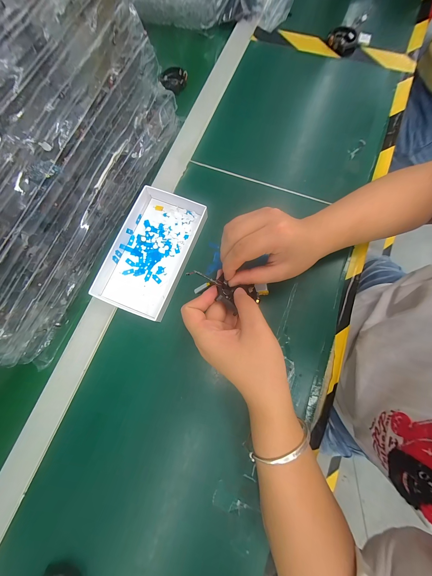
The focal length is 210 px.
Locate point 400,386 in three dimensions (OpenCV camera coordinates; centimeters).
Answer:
(20.5, 11.0, 23.2)

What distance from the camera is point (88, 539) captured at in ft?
0.88

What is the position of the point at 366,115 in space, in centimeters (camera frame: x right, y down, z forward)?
(25.4, -29.2, 35.4)

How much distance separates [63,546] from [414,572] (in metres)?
0.37

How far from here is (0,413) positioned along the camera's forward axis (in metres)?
0.61

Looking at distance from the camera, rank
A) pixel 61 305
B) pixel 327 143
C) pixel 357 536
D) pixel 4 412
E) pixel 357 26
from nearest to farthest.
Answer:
pixel 61 305, pixel 327 143, pixel 357 26, pixel 4 412, pixel 357 536

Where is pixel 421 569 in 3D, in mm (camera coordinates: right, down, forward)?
(153, 210, 156)

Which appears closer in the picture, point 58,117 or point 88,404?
point 58,117

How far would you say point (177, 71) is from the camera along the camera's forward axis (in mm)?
393

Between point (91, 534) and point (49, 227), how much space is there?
0.39 metres

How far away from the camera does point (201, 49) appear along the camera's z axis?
44.2 cm

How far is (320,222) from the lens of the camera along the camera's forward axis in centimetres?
24.1

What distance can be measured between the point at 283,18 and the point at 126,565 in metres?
0.90

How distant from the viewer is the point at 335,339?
0.900ft

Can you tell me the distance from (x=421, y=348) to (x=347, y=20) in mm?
596

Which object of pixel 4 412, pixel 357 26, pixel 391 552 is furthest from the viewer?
pixel 4 412

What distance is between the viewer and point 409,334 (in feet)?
0.74

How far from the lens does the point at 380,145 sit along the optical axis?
0.34 m

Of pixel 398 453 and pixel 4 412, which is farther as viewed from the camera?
pixel 4 412

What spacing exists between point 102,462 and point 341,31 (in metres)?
0.86

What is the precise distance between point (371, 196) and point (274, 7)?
0.44 metres

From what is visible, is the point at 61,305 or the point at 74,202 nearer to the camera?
the point at 74,202

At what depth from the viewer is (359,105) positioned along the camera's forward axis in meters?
0.36
